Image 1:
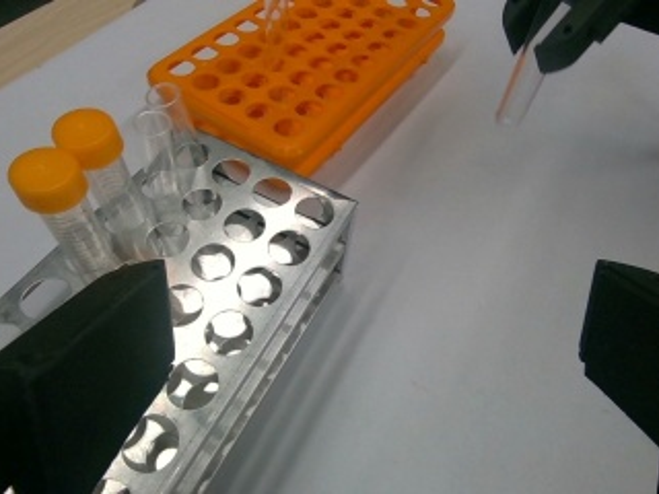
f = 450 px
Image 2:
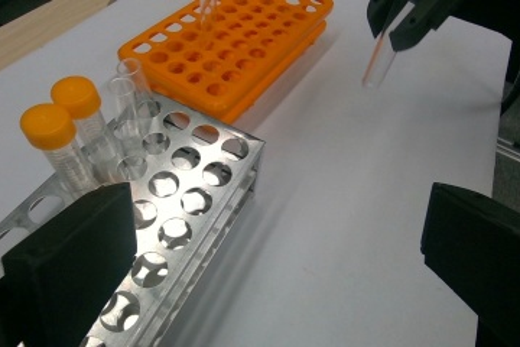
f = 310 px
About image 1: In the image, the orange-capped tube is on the left.
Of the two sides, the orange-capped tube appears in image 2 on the left.
